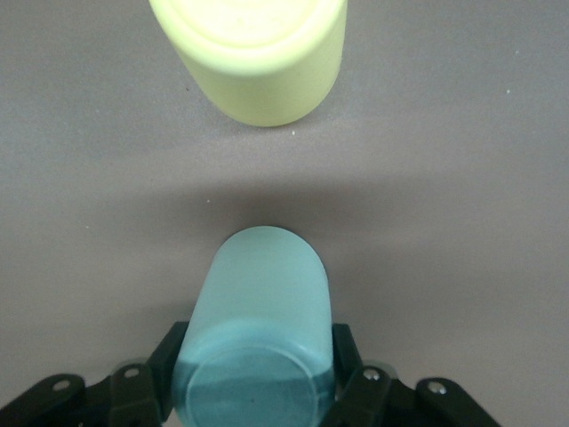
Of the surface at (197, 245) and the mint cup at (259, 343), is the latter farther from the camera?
no
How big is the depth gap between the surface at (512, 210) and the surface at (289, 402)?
2.7 in
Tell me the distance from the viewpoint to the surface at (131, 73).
6.8 in
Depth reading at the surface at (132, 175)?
7.2 in
